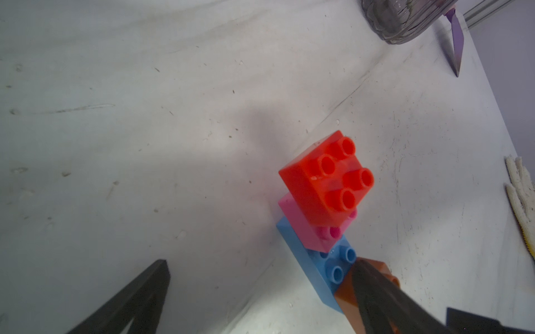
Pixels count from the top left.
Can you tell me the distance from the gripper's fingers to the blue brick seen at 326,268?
~46 mm

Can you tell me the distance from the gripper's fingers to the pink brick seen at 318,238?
~32 mm

